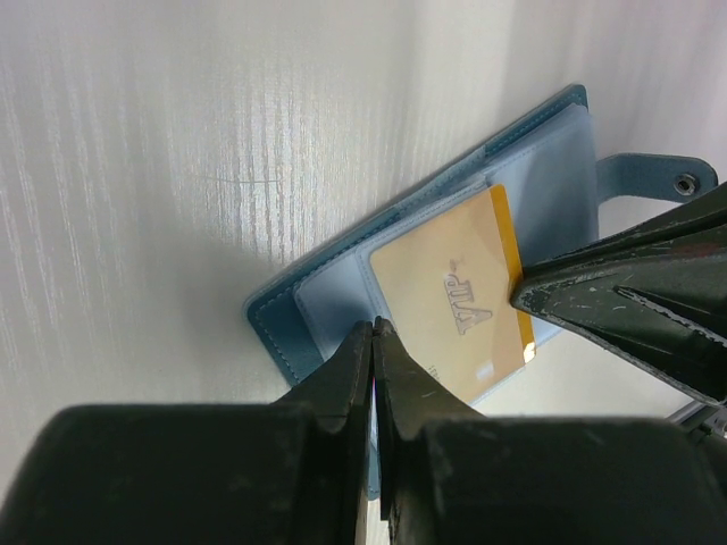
The difference in camera distance, point [679, 89] minus point [265, 278], is 9.4 centimeters.
Subtracting the depth of point [70, 367] from that of point [609, 34] gives 7.2 centimeters.
The depth of point [297, 500] is 3.5 centimeters.
From the lens, point [441, 263] is about 15.6 centimeters away.
In camera coordinates, the tan-yellow credit card at [449, 308] has a depth of 16.4 centimeters.
Seen from the camera, point [293, 93] lies at a depth of 11.7 centimeters.
